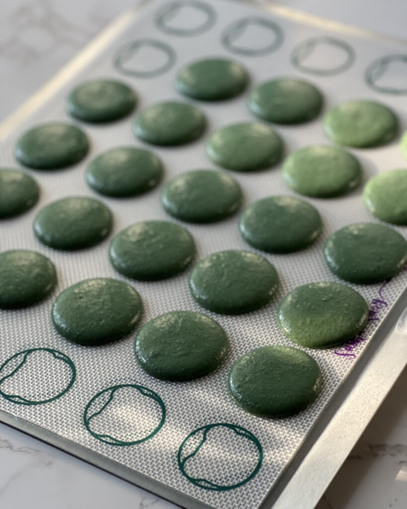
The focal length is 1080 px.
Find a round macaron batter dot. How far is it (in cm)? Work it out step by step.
Location: (181, 345)
Edge pixels: (135, 350), (228, 341)
Apparent size = sqrt((228 - 135)**2 + (350 - 341)**2) = 93 px
True size ~ 4.2 cm
Depth = focal length * true size / apparent size = 1080 * 4.2 / 93 = 48.8 cm
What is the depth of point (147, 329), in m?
0.50
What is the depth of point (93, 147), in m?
0.60
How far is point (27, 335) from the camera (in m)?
0.50
